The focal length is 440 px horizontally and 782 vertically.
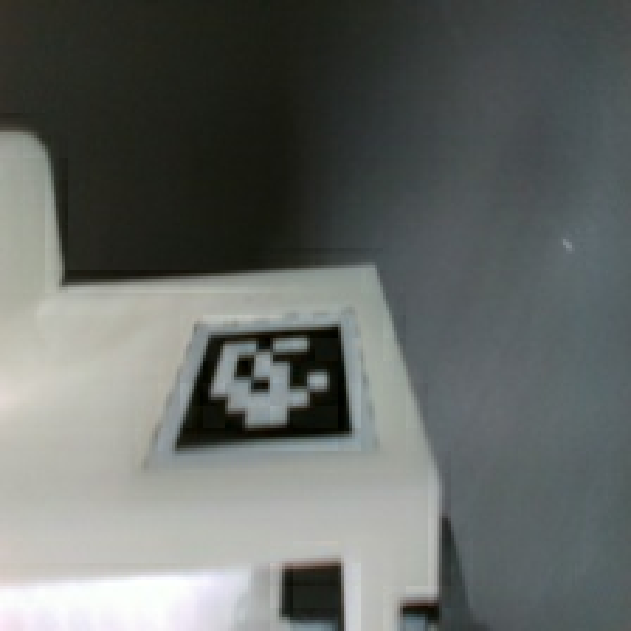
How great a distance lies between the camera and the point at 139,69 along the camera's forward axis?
0.11 metres

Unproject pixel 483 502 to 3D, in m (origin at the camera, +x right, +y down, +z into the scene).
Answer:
(0.053, 0.035, 0.144)

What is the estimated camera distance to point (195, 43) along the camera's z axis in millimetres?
111

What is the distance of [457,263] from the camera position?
12.8cm

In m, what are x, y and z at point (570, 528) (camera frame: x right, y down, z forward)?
(0.083, 0.041, 0.149)

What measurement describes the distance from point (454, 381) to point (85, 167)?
108mm

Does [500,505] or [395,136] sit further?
[500,505]

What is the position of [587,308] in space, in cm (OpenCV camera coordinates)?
(8.0, 0.0, 13.4)

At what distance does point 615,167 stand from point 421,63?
0.06 m

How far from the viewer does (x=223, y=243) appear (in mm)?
121

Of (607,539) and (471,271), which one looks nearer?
(471,271)

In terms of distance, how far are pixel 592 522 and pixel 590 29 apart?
8.9 centimetres

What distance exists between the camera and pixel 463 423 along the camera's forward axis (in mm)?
138

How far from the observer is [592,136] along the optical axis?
125 mm

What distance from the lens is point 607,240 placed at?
13.1cm

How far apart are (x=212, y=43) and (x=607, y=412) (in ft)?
0.44

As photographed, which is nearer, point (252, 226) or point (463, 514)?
point (252, 226)

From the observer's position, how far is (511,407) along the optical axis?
0.454 ft

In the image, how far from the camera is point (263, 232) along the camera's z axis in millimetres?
122

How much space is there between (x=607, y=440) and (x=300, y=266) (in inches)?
4.12

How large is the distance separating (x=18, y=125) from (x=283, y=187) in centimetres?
6.6
